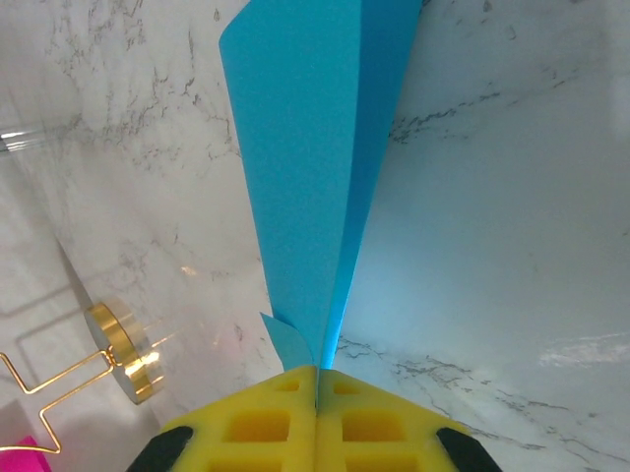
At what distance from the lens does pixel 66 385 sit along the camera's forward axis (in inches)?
24.06

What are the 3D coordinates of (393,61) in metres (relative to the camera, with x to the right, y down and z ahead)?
(0.018, -0.042, 0.090)

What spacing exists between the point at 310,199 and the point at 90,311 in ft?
1.710

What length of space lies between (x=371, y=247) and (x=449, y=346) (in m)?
0.039

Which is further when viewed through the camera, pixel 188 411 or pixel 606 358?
pixel 188 411

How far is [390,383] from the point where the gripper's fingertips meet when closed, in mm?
64

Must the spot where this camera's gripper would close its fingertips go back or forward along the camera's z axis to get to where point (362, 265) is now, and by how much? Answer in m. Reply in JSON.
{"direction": "forward", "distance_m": 0.039}

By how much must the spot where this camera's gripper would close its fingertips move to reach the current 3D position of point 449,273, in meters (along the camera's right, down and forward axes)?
(0.037, -0.026, 0.016)

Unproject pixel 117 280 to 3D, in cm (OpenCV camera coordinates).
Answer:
(-20.9, 4.4, 40.9)

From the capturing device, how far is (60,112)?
0.318 metres

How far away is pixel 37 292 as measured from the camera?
0.634 metres

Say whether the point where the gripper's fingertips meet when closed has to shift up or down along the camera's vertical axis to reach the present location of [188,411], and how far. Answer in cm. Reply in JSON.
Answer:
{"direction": "down", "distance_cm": 15.0}

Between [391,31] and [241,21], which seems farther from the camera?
[241,21]

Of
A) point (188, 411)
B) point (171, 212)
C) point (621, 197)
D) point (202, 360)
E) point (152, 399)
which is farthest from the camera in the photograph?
point (152, 399)

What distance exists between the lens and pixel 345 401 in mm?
73

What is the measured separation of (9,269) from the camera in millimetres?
623

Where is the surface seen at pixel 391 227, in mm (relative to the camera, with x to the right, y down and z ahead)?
(23, -4, 117)

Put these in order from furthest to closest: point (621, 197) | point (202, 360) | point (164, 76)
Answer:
point (202, 360) → point (164, 76) → point (621, 197)

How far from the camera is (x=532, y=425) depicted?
0.109m

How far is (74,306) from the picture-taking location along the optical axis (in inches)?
25.77

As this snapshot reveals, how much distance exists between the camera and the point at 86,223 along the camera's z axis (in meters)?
0.410

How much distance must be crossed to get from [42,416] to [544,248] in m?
0.686

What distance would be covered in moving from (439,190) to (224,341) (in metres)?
0.197

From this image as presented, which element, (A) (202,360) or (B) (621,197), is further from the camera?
(A) (202,360)

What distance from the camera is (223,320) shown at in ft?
0.792

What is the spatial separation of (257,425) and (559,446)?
88 mm

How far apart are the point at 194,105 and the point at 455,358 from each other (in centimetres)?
14.3
